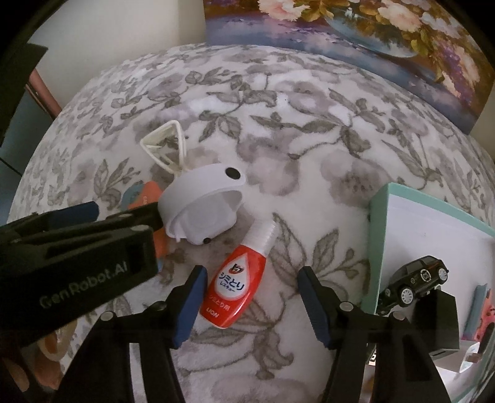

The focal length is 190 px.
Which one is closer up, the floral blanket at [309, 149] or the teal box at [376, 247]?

The teal box

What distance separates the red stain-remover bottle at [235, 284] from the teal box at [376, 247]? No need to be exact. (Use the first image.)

9 centimeters

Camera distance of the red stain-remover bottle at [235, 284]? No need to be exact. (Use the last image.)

11 centimeters

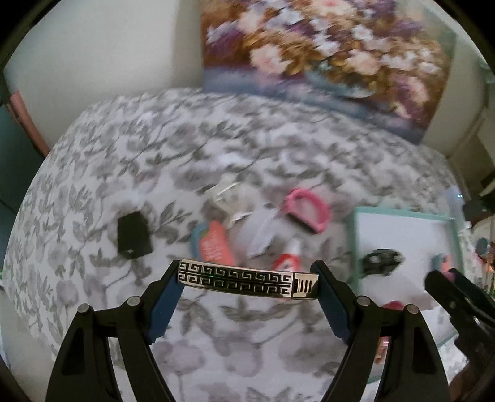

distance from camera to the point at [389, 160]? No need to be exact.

30 centimeters

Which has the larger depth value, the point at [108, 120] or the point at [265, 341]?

The point at [108, 120]

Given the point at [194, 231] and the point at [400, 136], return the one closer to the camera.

The point at [194, 231]

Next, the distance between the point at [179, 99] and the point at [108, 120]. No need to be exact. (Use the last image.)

21 centimeters

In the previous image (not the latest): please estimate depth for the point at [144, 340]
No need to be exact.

5 centimeters

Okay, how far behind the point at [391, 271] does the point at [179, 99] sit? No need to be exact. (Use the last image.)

18 centimeters

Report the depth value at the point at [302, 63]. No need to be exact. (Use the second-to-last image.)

21 centimeters

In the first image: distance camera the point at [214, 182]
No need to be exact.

10 centimeters

